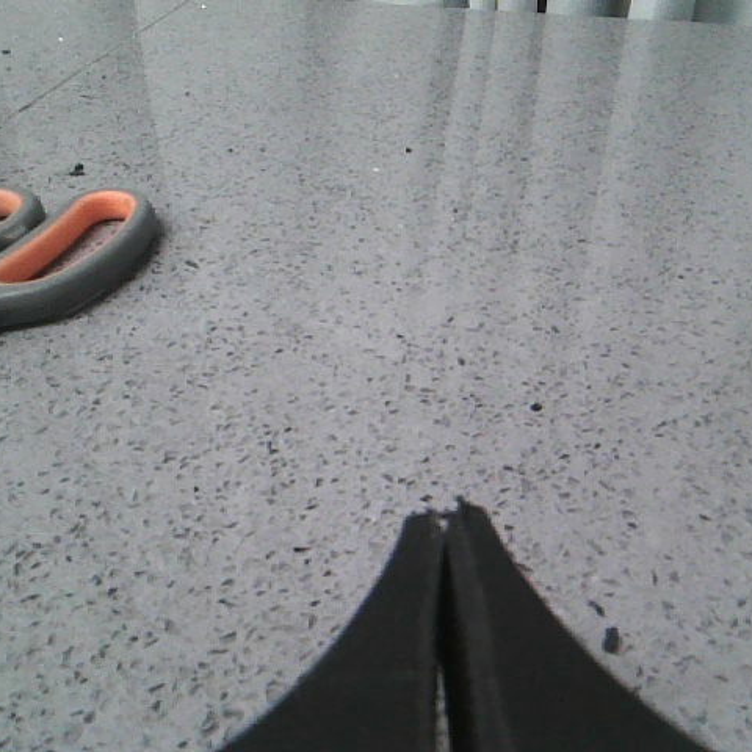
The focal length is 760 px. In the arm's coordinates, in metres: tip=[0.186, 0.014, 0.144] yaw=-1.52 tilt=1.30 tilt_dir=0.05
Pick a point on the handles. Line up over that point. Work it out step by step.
Handles: pixel (36, 267)
Where the gripper would land: (457, 705)
Gap right in the picture ≈ -0.131 m
Gap up in the picture ≈ 0.142 m
Picture right, in the arm's axes = (cos(yaw), sin(yaw)) = (cos(-1.52), sin(-1.52)) = (0.051, -0.999)
Picture up, in the arm's axes = (-sin(yaw), cos(yaw)) = (0.999, 0.051)
Move = gap right * picture right + gap up * picture up = -0.131 * (0.051, -0.999) + 0.142 * (0.999, 0.051) = (0.135, 0.138) m
New position = tip + move = (0.186, 0.014) + (0.135, 0.138) = (0.321, 0.152) m
Distance to move = sqrt(0.135^2 + 0.138^2) = 0.193 m
Lined up before the move (within 0.02 m)? 0.193 >= 0.02, so no
